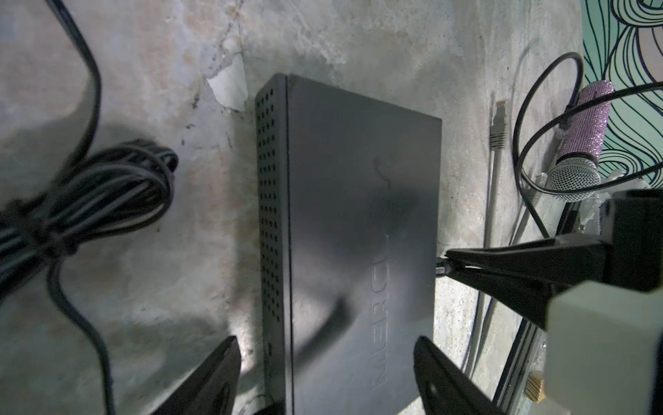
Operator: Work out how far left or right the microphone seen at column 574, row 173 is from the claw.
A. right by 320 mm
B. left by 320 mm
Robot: A
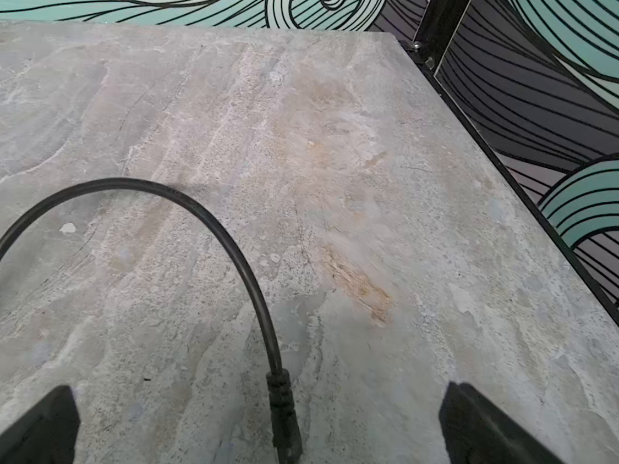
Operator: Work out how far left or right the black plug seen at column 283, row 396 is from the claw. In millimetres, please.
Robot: Right by 11 mm
